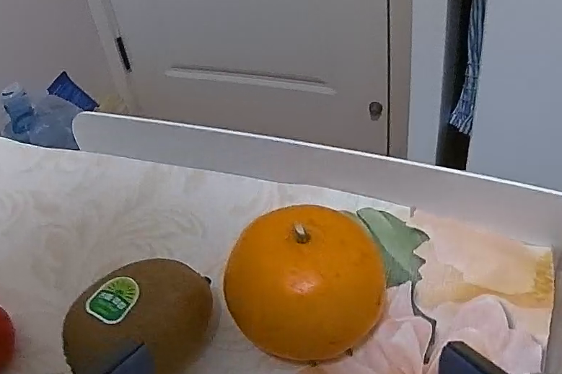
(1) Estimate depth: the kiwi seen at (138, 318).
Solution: 18.8 cm.
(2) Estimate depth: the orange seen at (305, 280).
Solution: 18.3 cm.
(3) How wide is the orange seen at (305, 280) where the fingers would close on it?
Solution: 6.1 cm.
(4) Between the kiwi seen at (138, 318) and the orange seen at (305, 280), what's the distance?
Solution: 6.3 cm.
